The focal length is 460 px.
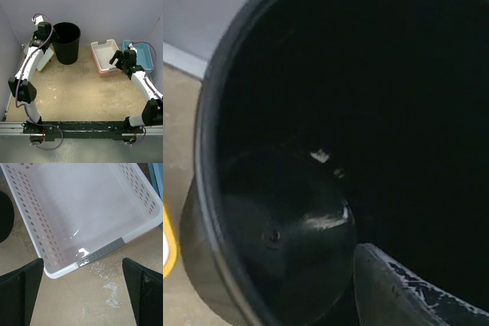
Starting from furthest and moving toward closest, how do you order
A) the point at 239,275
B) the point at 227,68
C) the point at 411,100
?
the point at 411,100 → the point at 227,68 → the point at 239,275

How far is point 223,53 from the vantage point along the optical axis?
0.189 meters

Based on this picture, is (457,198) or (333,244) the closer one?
(457,198)

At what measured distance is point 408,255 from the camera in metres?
0.405

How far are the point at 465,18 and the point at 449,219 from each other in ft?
0.510

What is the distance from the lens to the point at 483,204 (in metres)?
0.340

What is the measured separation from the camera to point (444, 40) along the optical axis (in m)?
0.301

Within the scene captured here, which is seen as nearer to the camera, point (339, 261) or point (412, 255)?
point (412, 255)

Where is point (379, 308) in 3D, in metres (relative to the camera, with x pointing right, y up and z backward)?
(0.014, -0.037, -0.119)

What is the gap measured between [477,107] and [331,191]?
189 mm

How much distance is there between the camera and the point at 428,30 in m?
0.296

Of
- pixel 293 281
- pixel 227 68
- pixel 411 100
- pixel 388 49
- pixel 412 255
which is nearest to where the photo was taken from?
pixel 227 68

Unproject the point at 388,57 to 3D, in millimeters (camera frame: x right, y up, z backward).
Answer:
(41, 71, -323)

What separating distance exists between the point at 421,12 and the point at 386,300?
0.214m

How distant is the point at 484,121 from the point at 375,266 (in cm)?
22.6

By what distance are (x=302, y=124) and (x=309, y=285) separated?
0.156 m

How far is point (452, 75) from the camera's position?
319 millimetres

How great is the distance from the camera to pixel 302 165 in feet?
1.532

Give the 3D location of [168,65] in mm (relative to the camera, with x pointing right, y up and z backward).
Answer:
(-162, 100, -464)

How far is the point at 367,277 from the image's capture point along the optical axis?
0.435 feet

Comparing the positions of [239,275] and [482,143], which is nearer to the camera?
[239,275]

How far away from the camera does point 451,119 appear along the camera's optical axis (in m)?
0.343

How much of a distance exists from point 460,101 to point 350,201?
17.7cm
